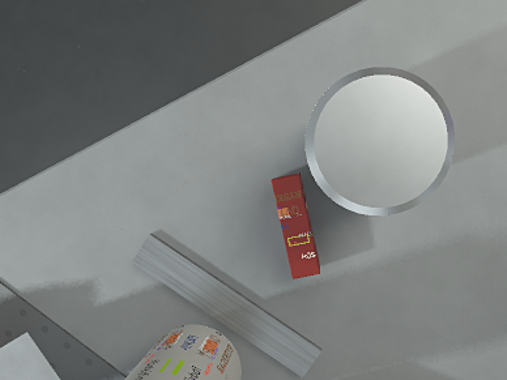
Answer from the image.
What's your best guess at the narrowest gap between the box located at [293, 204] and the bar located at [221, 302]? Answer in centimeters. 3cm
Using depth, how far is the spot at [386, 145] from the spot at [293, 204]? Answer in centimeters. 11cm
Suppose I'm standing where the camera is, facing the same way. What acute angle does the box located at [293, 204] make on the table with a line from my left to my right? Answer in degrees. 78 deg
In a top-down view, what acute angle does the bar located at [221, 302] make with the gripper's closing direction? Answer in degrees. 32 deg
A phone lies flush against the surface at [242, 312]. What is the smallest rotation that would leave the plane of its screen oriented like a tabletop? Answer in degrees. 0 deg
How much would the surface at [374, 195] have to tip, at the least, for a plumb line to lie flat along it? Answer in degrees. 90 deg
